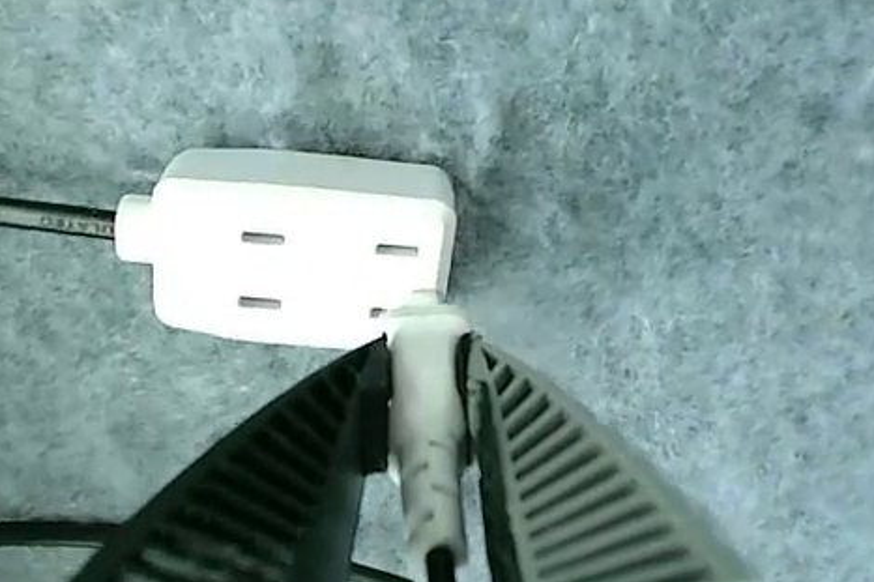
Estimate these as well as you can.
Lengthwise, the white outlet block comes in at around 6.0 centimetres.
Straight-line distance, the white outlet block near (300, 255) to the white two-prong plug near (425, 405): 3.5 centimetres.
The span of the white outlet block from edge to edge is 3.4 centimetres.
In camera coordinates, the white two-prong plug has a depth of 12.7 centimetres.
